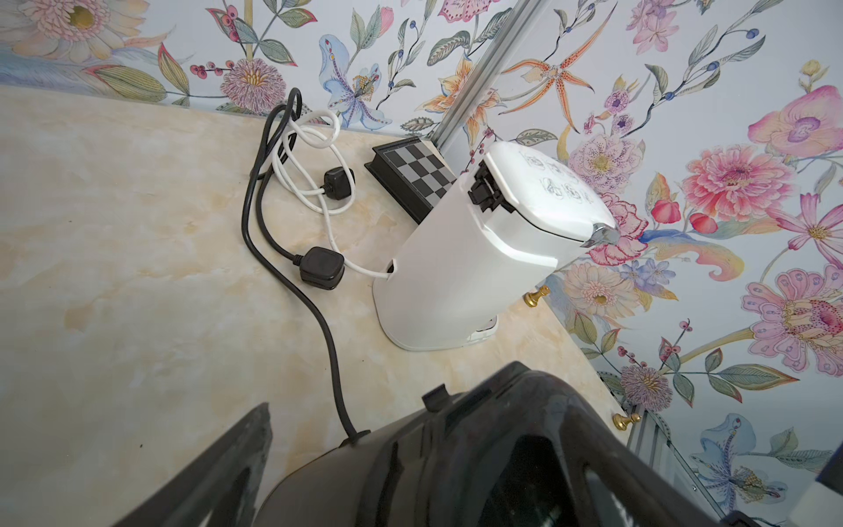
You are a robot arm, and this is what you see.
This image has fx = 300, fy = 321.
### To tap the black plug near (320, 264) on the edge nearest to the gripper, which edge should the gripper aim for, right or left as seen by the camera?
right

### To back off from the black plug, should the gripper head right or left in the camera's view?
right

